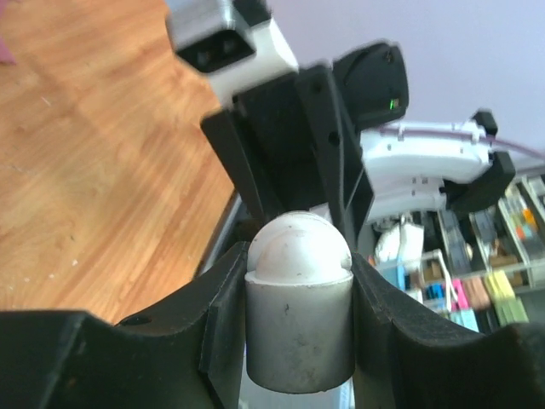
depth difference (point (455, 210) farther than the stubby white fitting at (300, 327)) (centimetres):
37.5
true distance point (479, 67) to the stubby white fitting at (300, 327) (centimetres):
74.4
farther item, point (536, 92) vs point (152, 91):
point (536, 92)
camera depth of point (479, 67) (centimetres):
67.0
point-to-point distance point (325, 279)–point (259, 95) (centimetres):
16.0
